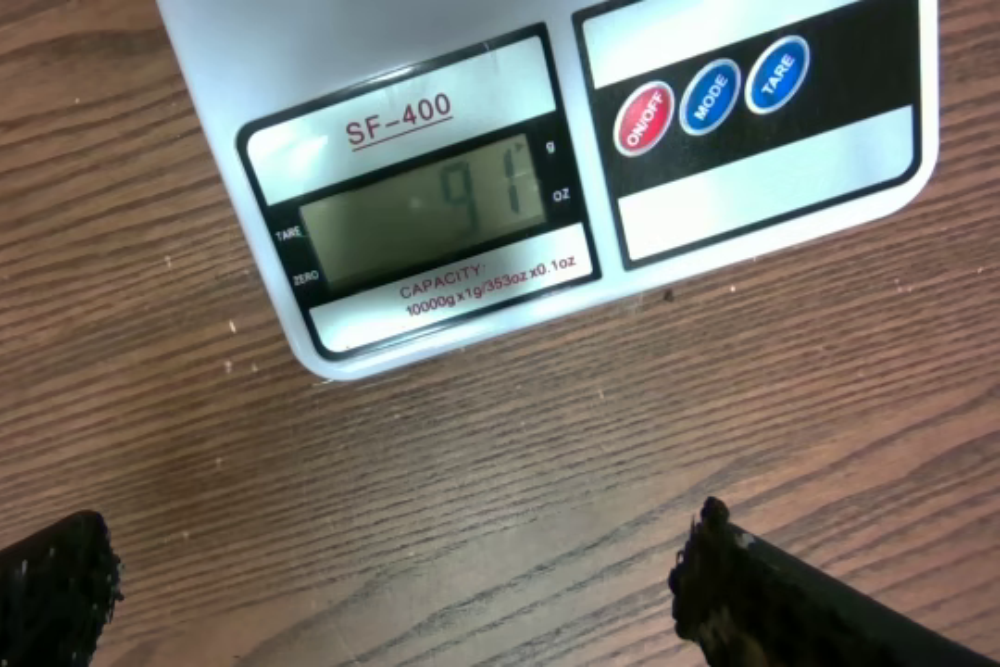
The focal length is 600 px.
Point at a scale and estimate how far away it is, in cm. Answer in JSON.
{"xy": [504, 160], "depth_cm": 13.0}
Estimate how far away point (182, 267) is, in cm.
15.4
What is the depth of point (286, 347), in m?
0.158
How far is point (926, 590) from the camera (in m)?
0.172
